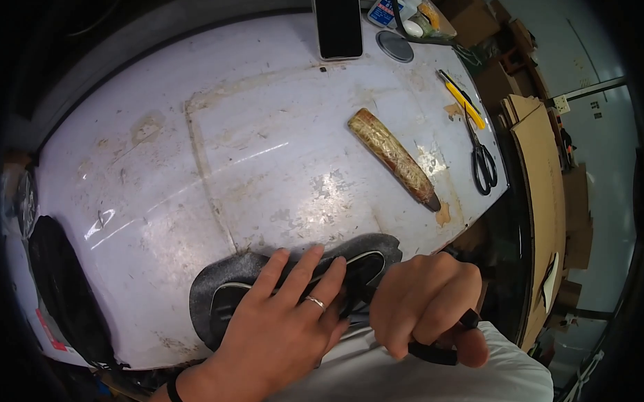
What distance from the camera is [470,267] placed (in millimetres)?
126

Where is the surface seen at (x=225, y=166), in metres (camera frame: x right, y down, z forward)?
(-0.112, -0.040, 0.227)

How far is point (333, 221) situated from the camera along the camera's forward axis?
25.8 cm

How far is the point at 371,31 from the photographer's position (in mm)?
295

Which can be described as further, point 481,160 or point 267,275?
point 481,160

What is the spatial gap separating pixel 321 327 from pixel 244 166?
0.617 feet

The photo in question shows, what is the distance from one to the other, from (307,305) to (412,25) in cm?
53.9

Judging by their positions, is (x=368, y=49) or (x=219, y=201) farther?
(x=368, y=49)

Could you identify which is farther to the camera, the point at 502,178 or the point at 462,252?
the point at 462,252

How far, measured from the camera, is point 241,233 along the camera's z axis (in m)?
0.23

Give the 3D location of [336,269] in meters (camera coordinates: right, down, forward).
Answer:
(0.015, 0.069, 0.206)

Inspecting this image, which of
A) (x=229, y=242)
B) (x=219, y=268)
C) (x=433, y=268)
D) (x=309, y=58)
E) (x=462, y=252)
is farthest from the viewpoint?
(x=462, y=252)

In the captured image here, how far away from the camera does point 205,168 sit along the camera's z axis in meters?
0.22

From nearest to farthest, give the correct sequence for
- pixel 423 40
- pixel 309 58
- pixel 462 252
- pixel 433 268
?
pixel 433 268, pixel 309 58, pixel 423 40, pixel 462 252

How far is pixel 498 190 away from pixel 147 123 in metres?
0.67

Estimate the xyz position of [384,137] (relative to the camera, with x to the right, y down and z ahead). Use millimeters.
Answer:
(82, -84, 264)

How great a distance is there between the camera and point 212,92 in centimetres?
22.4

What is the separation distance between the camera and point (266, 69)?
244 mm

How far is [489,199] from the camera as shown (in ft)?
1.16

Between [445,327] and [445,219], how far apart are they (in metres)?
0.25

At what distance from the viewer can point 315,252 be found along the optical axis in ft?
0.73

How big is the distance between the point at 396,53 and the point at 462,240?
989 mm

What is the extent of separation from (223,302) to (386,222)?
0.23 meters
